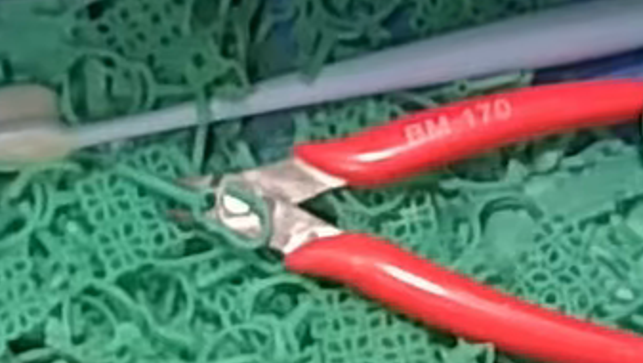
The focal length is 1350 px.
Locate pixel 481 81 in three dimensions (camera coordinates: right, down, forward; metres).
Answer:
(0.041, -0.026, 0.348)

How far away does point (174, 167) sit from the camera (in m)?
0.339

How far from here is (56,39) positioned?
1.121 feet

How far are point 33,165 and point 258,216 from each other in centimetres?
5.6

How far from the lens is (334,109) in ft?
1.144

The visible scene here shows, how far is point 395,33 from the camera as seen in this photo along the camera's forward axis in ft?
1.154

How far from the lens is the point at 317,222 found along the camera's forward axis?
330 mm

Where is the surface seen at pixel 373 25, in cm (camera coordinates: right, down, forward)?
(1.3, -4.0, 34.9)

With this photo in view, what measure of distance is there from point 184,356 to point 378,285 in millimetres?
51

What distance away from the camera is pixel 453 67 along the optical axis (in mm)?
349

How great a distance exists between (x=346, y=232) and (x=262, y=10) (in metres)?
0.062

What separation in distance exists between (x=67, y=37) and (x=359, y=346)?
0.349ft

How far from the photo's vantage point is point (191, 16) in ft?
1.112

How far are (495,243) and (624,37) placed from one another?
6.4cm

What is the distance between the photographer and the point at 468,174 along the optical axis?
13.81 inches

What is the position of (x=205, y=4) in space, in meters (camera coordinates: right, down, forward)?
(-0.029, -0.044, 0.340)

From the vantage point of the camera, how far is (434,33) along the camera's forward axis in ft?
1.160
